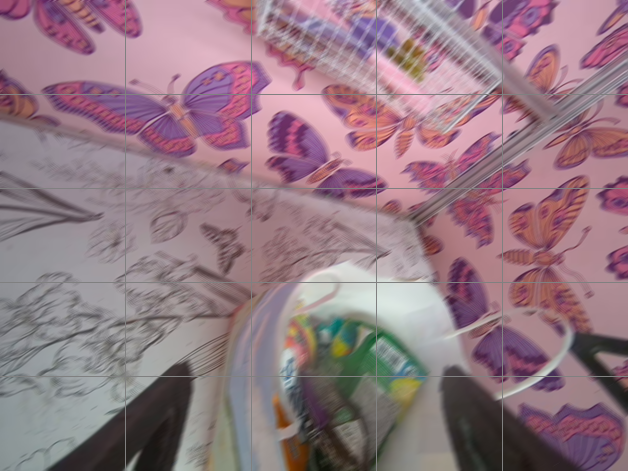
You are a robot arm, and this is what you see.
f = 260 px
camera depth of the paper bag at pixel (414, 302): 11.7 inches
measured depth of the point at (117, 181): 17.1 inches
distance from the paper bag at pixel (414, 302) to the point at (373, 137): 15.8 inches
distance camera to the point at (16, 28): 13.2 inches
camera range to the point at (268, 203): 22.6 inches
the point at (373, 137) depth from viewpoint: 23.1 inches
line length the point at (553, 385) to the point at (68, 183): 37.7 inches
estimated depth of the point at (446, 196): 31.2 inches
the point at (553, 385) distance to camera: 21.9 inches
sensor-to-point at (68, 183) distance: 15.6 inches
